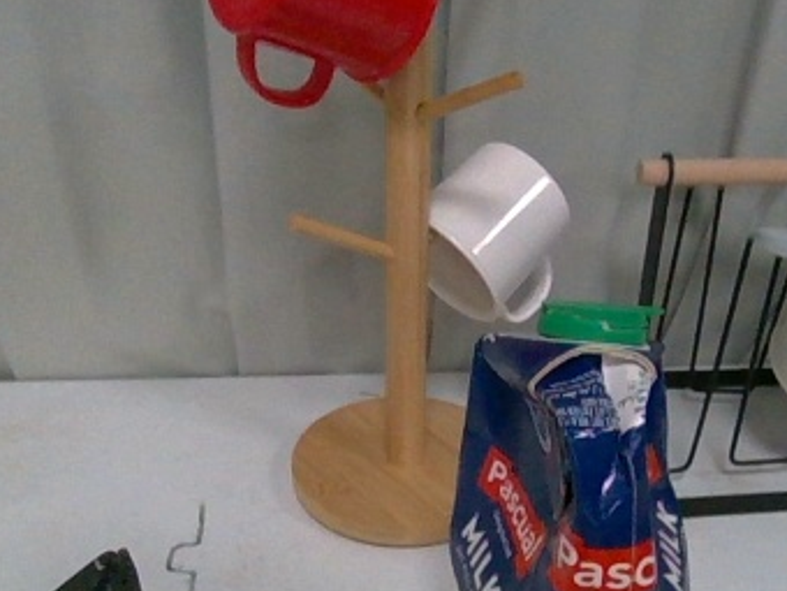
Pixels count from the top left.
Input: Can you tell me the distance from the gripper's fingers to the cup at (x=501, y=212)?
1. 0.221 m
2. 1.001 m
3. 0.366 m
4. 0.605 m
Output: 3
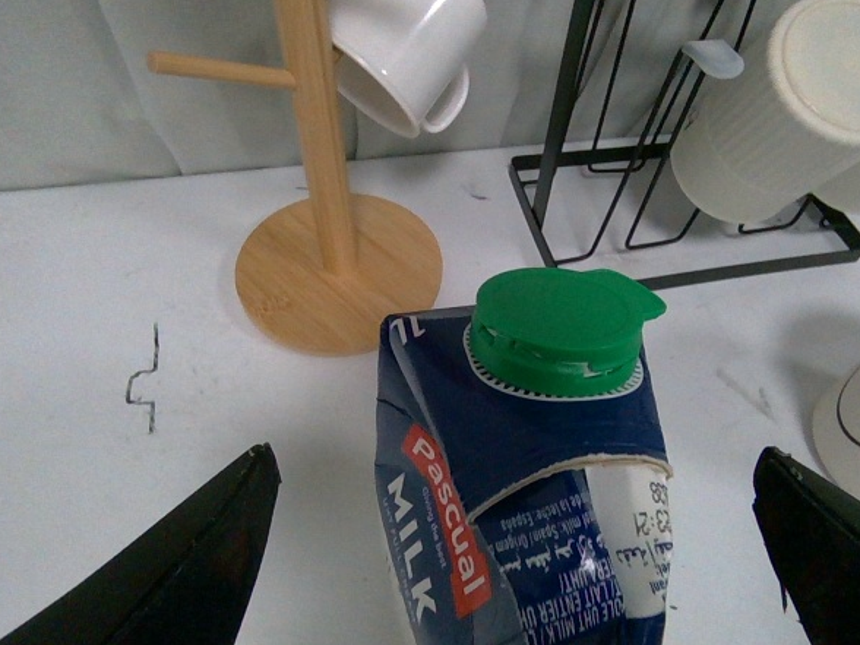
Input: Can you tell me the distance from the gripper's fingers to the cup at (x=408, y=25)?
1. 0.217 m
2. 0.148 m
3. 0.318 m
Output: 1
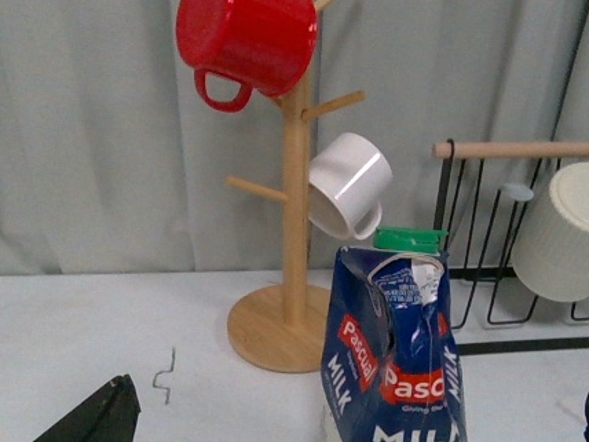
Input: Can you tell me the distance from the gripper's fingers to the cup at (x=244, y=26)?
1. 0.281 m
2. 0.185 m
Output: 1
